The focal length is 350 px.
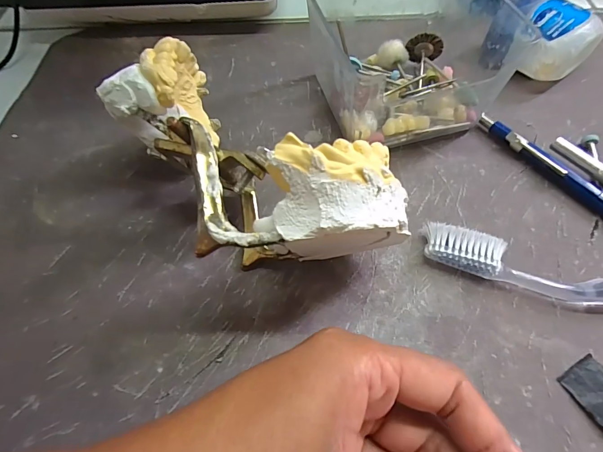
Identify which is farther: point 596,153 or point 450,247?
point 596,153

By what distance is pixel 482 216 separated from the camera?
19.1 centimetres

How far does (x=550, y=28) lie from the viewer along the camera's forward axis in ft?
0.713

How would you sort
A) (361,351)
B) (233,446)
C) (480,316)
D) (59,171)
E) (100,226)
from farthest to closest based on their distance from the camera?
1. (59,171)
2. (100,226)
3. (480,316)
4. (361,351)
5. (233,446)

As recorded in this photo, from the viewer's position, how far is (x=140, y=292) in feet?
0.580

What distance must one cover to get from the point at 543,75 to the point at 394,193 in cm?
17.4

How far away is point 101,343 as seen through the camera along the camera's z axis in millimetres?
166

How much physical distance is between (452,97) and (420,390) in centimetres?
17.7

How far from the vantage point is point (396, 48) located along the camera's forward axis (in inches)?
9.15

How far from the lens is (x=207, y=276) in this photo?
18.0 centimetres

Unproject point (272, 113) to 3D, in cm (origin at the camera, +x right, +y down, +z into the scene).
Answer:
(-1.9, -7.6, 23.6)

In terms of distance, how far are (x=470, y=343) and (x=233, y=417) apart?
11.7 centimetres

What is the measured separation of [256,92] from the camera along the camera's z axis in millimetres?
246

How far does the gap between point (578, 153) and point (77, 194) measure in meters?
0.286

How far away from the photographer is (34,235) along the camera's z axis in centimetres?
19.5

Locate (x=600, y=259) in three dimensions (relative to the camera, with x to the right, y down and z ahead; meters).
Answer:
(0.150, 0.017, 0.176)

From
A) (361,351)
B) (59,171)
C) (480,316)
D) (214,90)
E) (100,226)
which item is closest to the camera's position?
(361,351)

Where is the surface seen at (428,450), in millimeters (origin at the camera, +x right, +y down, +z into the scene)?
(45, 80, 125)

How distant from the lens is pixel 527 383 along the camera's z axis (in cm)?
15.1

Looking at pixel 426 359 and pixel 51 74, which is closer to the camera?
pixel 426 359

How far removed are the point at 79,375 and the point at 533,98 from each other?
0.306 meters

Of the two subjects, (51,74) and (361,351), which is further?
(51,74)

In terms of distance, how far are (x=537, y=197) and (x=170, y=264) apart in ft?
0.667
